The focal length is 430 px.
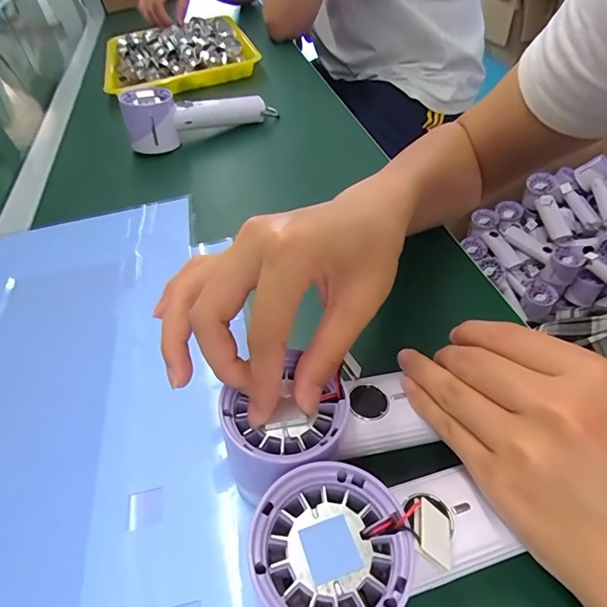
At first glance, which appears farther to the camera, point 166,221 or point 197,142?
point 197,142

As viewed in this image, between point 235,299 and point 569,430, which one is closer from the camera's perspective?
point 569,430

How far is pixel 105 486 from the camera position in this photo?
254mm

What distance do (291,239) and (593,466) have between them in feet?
0.459

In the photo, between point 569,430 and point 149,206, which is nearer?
point 569,430

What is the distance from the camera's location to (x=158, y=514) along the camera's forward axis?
9.36 inches

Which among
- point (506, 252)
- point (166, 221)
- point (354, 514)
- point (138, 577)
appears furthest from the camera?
point (506, 252)

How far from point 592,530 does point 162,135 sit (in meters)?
0.537

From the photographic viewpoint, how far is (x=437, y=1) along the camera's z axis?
832mm

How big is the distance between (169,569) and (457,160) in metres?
0.334

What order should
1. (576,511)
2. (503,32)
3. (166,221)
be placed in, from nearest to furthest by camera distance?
(576,511), (166,221), (503,32)

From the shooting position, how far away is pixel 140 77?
687mm

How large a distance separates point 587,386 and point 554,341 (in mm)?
25

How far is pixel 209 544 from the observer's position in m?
0.224

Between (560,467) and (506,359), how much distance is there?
0.153 ft

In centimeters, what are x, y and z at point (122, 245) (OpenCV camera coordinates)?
(-18.1, -5.8, 42.6)

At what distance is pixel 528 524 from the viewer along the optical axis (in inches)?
6.43

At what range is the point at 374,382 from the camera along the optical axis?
0.804ft

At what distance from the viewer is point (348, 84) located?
972mm

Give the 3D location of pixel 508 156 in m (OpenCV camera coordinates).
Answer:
(0.167, -0.120, 0.347)

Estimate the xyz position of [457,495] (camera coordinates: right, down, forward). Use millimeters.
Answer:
(69, 87, 192)

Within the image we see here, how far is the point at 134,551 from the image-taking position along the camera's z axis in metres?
0.225

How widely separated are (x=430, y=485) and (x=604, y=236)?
3.130 ft
